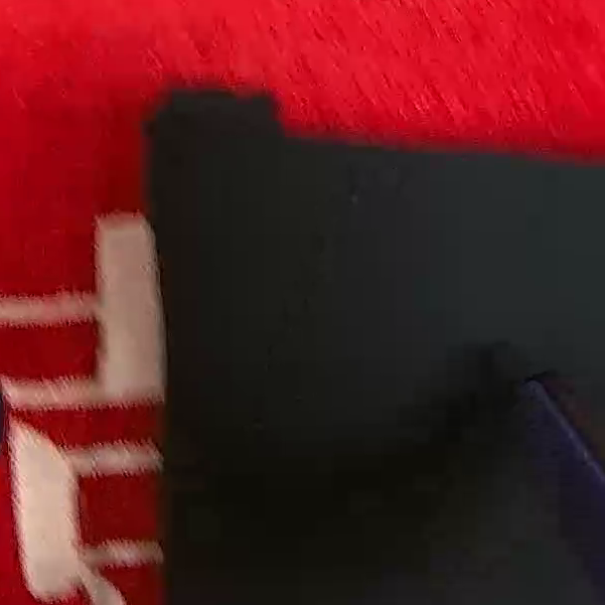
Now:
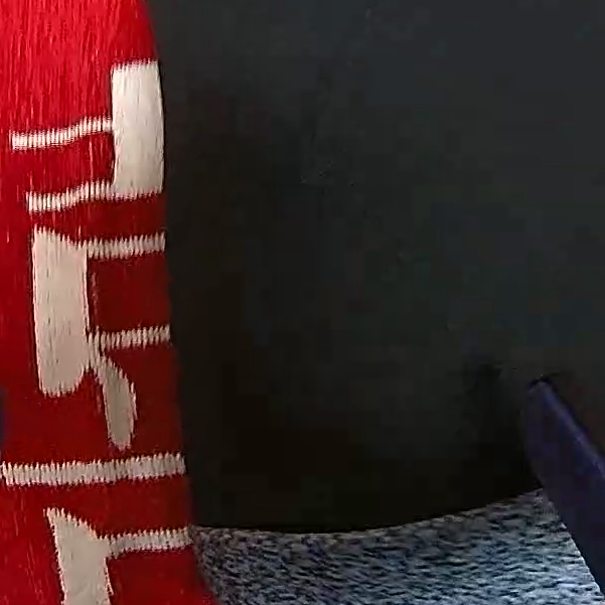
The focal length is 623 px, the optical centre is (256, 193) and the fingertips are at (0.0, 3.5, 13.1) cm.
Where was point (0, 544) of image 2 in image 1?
out of view
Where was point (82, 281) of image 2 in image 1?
[70, 497]
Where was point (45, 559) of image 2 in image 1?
out of view
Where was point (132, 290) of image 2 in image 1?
[123, 506]
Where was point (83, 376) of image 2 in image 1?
[72, 588]
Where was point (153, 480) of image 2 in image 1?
out of view
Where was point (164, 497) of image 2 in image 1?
out of view
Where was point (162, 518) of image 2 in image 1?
out of view
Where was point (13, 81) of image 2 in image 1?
out of view
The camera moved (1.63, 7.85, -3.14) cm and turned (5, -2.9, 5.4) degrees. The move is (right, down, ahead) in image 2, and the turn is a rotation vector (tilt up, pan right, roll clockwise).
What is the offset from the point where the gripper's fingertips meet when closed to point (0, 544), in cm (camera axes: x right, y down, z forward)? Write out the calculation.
Same point in image 1: out of view, so can't triangulate
Estimated depth ≈ 15.5 cm
Right of the camera ≈ -7.7 cm
Down from the camera ≈ 10.6 cm
From the fingertips = (right, down, depth) - fingertips = (-7.7, 10.6, 15.5) - (0.0, 3.5, 13.1) = (-7.7, 7.1, 2.4) cm
Between the fingers? no
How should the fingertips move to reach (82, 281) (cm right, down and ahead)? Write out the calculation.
Same point in image 1: (70, 497)
Lens distortion: too large to triangulate
Estimated depth ≈ 18.7 cm
Right of the camera ≈ -5.4 cm
Down from the camera ≈ 2.7 cm
From the fingertips = (right, down, depth) - fingertips = (-5.4, 2.7, 18.7) - (0.0, 3.5, 13.1) = (-5.4, -0.8, 5.6) cm
Between the fingers? no
